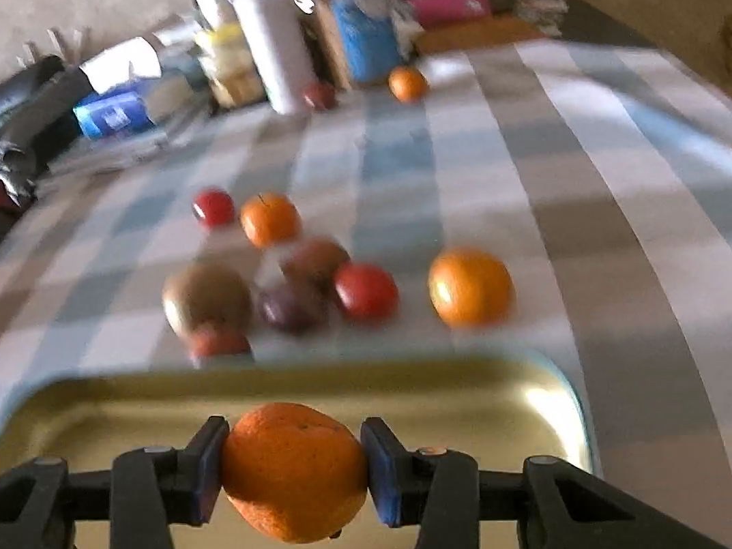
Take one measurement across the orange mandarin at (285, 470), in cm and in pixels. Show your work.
Actual size ≈ 3.7 cm
Edge pixels: (224, 443), (363, 505)
Apparent size = √((363 − 224)² + (505 − 443)²) = 152 px
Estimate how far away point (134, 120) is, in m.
0.689
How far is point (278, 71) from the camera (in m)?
0.566
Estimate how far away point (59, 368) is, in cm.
35.5
